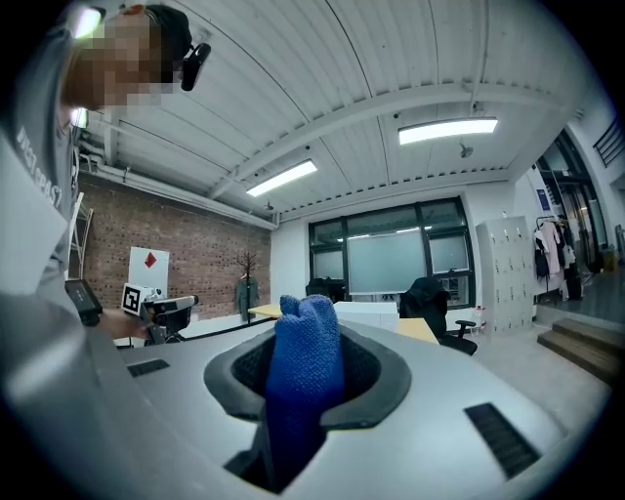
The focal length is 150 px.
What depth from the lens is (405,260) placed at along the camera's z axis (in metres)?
2.778

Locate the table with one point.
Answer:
(422, 330)

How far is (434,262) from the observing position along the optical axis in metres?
2.452

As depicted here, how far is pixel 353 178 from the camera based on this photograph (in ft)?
8.372

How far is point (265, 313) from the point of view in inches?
73.83

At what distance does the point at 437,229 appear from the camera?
8.136ft

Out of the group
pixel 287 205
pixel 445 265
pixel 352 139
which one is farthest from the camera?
pixel 287 205

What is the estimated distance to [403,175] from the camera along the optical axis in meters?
2.342

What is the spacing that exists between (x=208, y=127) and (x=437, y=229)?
417.5 cm

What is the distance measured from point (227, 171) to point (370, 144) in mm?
2290

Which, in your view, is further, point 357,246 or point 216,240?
point 357,246

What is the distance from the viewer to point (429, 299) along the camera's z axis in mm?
1301

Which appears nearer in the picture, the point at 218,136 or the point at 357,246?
the point at 218,136

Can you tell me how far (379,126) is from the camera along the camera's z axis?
4.653ft

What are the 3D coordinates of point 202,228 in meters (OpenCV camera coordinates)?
(-2.163, -0.389, 2.599)

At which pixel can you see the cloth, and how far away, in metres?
(305,356), 0.071 metres

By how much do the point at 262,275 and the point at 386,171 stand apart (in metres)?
3.716

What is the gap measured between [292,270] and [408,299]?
280.1 cm

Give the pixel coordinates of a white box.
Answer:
(369, 315)

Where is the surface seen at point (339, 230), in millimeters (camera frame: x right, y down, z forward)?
(756, -416, 3703)
